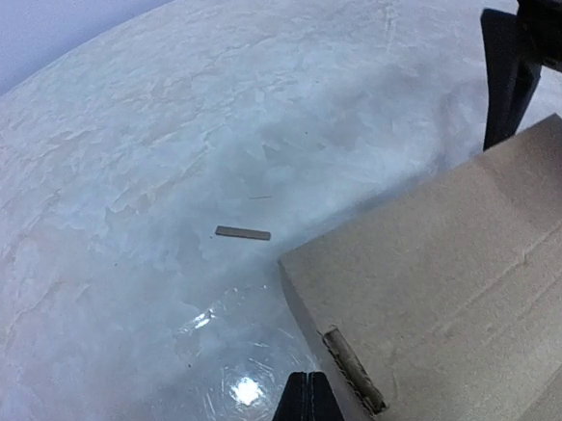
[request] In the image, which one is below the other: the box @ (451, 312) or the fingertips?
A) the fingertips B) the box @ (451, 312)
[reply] A) the fingertips
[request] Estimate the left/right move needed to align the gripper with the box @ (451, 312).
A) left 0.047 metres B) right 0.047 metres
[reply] B) right 0.047 metres
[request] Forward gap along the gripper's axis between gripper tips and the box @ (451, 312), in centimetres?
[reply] 1.4 centimetres.
